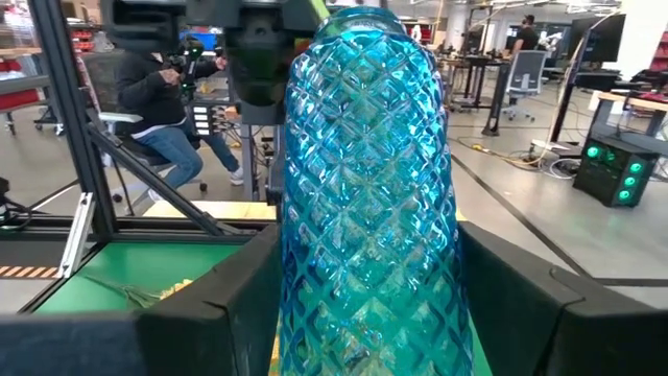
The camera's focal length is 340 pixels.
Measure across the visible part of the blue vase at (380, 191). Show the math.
Actual span ≈ 4.9 cm
Opposite edges: (285, 190), (453, 192)
Span in pixels = √((453 − 285)² + (192 − 190)²) = 168 px
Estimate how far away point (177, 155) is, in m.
2.171
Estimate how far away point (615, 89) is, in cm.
322.7
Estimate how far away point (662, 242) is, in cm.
237.1
